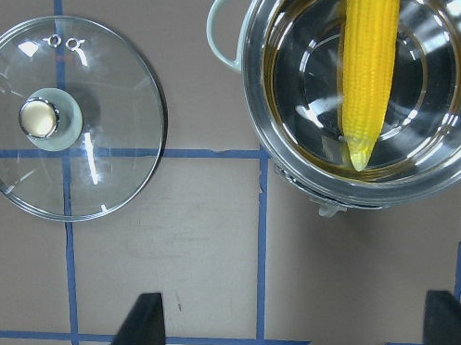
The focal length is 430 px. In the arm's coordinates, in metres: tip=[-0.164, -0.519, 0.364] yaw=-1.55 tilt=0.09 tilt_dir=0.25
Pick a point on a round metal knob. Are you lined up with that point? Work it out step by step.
Round metal knob: pixel (38, 115)
Where the gripper would land: (285, 195)
Error right in the picture ≈ -0.255 m
Error up in the picture ≈ 0.093 m
Picture right, in the arm's axes = (cos(yaw), sin(yaw)) = (cos(-1.55), sin(-1.55)) = (0.021, -1.000)
Picture up, in the arm's axes = (-sin(yaw), cos(yaw)) = (1.000, 0.021)
Move = error right × picture right + error up × picture up = -0.255 × (0.021, -1.000) + 0.093 × (1.000, 0.021) = (0.088, 0.257) m
Target = tip + move = (-0.164, -0.519) + (0.088, 0.257) = (-0.076, -0.262) m
Length of the move = √(0.088² + 0.257²) = 0.272 m
Lined up (within 0.02 m)? 0.272 ≥ 0.02, so no
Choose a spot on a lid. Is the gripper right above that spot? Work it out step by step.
Lid: pixel (67, 120)
Where the gripper would land: (285, 195)
Error right in the picture ≈ -0.235 m
Error up in the picture ≈ 0.089 m
Picture right, in the arm's axes = (cos(yaw), sin(yaw)) = (cos(-1.55), sin(-1.55)) = (0.021, -1.000)
Picture up, in the arm's axes = (-sin(yaw), cos(yaw)) = (1.000, 0.021)
Move = error right × picture right + error up × picture up = -0.235 × (0.021, -1.000) + 0.089 × (1.000, 0.021) = (0.084, 0.237) m
Target = tip + move = (-0.164, -0.519) + (0.084, 0.237) = (-0.080, -0.282) m
Length of the move = √(0.084² + 0.237²) = 0.251 m
Lined up (within 0.02 m)? 0.251 ≥ 0.02, so no
